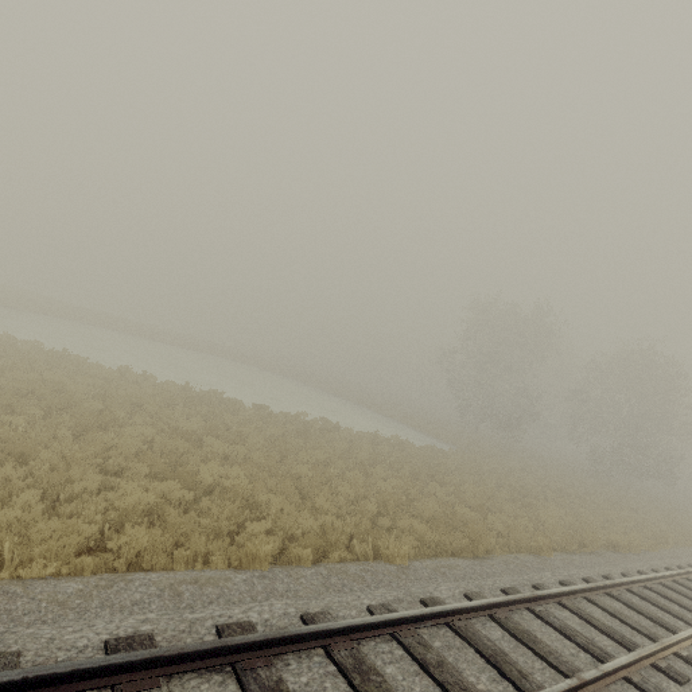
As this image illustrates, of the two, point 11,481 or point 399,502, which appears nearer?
point 11,481

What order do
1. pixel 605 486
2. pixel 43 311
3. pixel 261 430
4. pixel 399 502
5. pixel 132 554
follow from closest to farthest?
pixel 132 554 < pixel 399 502 < pixel 261 430 < pixel 605 486 < pixel 43 311

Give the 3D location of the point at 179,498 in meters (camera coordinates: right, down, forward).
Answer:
(-3.36, 3.14, 8.69)

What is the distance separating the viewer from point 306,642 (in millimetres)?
4665

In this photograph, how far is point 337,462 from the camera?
1417 centimetres

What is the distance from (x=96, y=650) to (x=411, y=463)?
16100mm

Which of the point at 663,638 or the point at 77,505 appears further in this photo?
the point at 663,638

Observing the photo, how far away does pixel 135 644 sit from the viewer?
401 centimetres

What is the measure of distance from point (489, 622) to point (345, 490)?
5.76m

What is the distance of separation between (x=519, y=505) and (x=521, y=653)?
1202 centimetres

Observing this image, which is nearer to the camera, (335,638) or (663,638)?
(335,638)

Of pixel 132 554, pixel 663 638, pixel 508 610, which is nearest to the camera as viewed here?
pixel 132 554

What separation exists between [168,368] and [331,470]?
20.0 metres

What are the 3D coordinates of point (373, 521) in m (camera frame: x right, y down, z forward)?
(0.71, 4.56, 10.92)

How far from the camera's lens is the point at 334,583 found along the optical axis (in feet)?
21.4

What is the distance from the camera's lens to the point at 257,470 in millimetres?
11451

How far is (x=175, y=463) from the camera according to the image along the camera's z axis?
10470 millimetres

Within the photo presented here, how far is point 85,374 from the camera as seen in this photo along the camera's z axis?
16461 mm

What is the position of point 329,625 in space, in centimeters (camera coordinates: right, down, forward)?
(-19, 323, 485)
